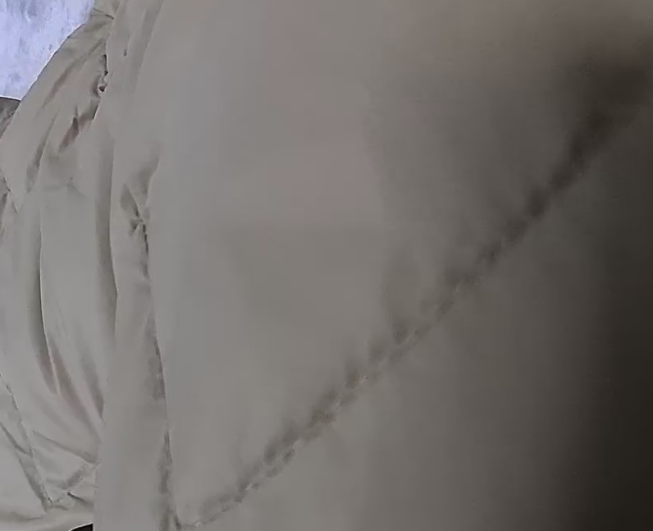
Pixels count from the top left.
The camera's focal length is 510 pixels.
* **the spot at <3, 28> range from camera (millimetres):** 361
* **the spot at <8, 25> range from camera (millimetres):** 354
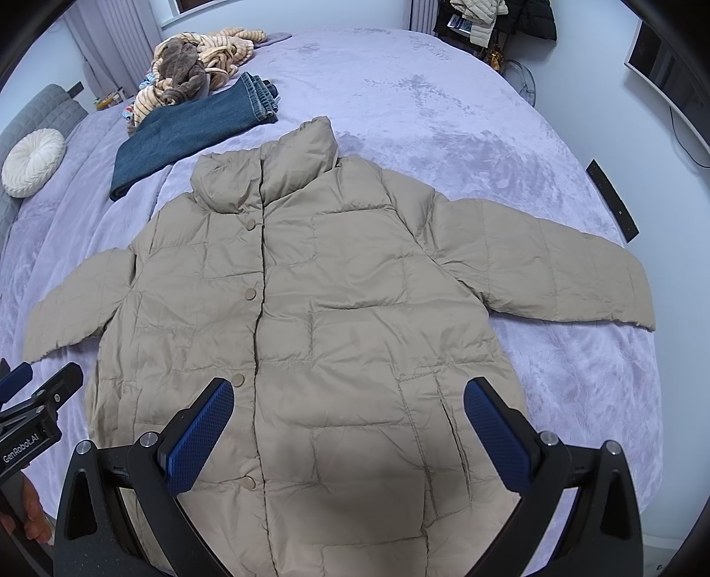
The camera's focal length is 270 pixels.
* **the spot at <435, 420> range from camera (millimetres):** 237
* **the spot at <464, 119> range from camera (millimetres):** 456
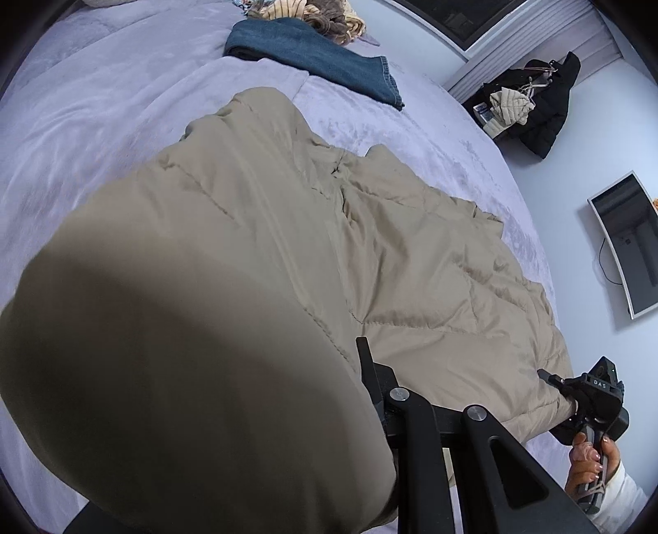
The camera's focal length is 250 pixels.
* **the spot at <506, 156> range from camera (millimetres):** 1589
* **the spot at <384, 240> range from camera (millimetres):** 221
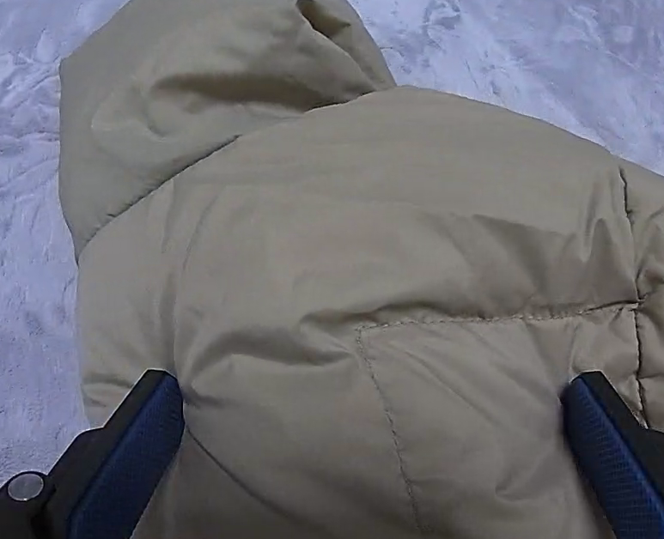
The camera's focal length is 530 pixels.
* **the spot at <183, 188> range from camera (millimetres):** 148
* **the spot at <517, 225> range from camera (millimetres):** 131
